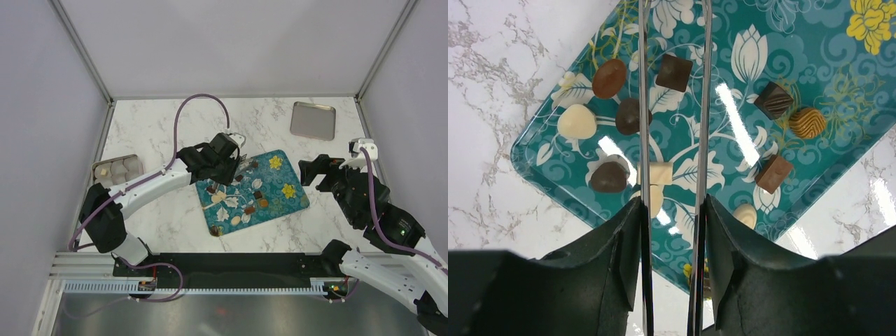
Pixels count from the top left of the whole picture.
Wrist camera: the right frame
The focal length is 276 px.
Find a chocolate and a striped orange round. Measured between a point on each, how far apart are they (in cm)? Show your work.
Chocolate: at (673, 73), depth ≈ 23.5 cm
Striped orange round: at (806, 123), depth ≈ 25.6 cm
Gap in the image plane ≈ 13.0 cm
Depth gap = 25.6 - 23.5 = 2.1 cm
Distance = √(gap in the image plane² + depth gap²) = √(13.0² + 2.1²) = 13.2 cm
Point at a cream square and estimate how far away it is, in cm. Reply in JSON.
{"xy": [659, 173], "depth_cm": 26.3}
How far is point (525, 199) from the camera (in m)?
0.28
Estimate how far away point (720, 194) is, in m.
0.29
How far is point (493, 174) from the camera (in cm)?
27.0
